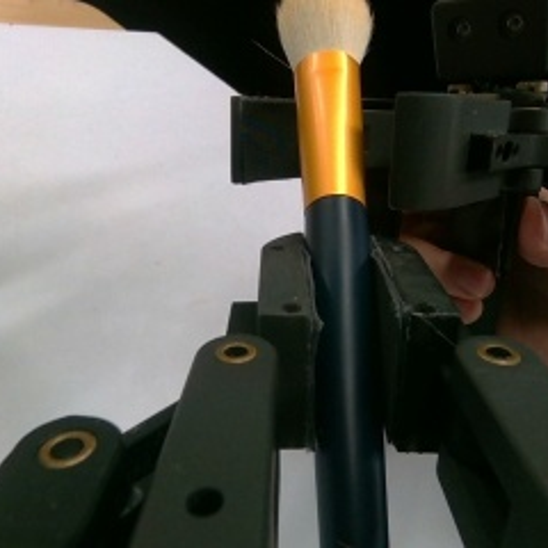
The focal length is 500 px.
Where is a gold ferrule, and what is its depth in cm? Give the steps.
Location: (327, 71)
Edges: (300, 130), (362, 126)
Span in pixels = sqrt((362 - 300)^2 + (130 - 126)^2) = 62 px
Actual span: about 1.3 cm
Distance = focal length * actual span / span in pixels = 500 * 1.3 / 62 = 10.5 cm
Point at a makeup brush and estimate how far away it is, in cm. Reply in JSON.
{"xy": [323, 26], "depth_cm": 11.1}
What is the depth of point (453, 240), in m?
0.195
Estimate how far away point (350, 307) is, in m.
0.090
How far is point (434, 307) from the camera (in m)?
0.079
